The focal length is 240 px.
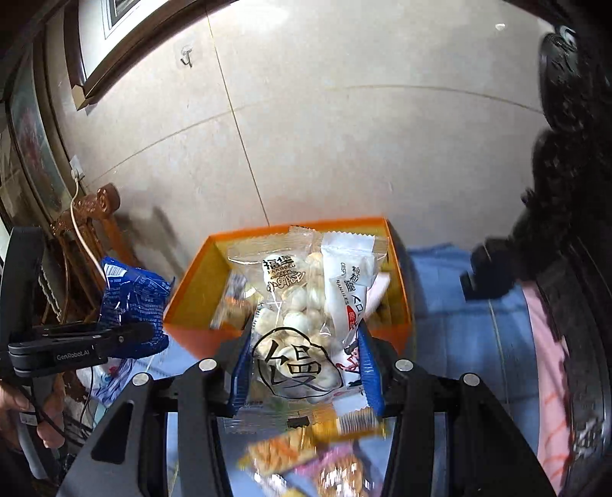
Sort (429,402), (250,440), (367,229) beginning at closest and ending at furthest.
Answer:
(429,402), (250,440), (367,229)

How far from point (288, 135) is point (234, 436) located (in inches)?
17.98

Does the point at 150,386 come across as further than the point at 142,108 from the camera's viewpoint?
No

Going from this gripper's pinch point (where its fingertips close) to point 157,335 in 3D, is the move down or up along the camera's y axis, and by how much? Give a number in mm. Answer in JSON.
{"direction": "down", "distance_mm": 33}

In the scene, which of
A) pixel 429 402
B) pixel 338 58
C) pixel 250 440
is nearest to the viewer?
pixel 429 402

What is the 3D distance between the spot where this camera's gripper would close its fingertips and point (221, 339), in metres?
0.195

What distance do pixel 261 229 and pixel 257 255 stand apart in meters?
0.293

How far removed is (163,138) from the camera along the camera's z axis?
0.361 m

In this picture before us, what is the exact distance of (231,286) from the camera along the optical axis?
16.55 inches

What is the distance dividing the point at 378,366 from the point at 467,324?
0.340 m

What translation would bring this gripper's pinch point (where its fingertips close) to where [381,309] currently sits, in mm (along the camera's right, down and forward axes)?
(120, 43, 238)

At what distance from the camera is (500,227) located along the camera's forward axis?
1.085 ft

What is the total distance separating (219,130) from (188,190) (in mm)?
164

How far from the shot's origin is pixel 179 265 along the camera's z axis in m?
0.643

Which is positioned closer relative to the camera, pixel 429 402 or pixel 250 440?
pixel 429 402

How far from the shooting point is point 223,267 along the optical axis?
47.8 cm

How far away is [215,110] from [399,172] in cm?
31.6

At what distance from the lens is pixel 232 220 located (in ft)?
1.559

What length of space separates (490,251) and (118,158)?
80.2cm

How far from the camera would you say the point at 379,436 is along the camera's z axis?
0.230 meters

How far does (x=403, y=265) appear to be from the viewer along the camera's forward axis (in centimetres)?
42.9

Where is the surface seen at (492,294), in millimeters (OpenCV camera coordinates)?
(328, 62, 323)

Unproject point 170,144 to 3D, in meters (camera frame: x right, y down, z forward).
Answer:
(-0.273, -0.230, 0.368)

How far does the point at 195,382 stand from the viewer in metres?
0.063

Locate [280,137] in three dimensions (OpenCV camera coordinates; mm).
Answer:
(-43, -193, 333)

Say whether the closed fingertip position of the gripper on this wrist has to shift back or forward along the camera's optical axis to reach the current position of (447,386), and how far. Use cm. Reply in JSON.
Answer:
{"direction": "back", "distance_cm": 6.7}
